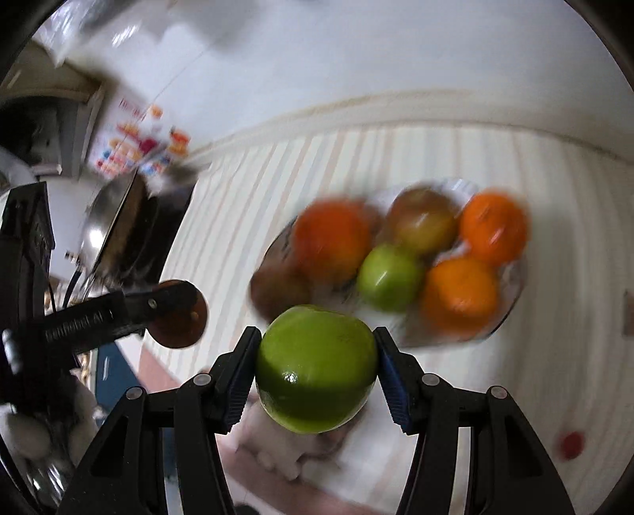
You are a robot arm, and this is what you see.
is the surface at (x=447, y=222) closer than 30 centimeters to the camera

Yep.

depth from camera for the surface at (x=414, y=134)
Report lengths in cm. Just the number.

27.5

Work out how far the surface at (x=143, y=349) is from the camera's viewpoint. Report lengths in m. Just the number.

0.430

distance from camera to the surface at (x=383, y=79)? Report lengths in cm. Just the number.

23.7

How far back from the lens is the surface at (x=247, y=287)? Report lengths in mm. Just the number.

326

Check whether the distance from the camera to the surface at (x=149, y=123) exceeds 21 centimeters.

Yep.

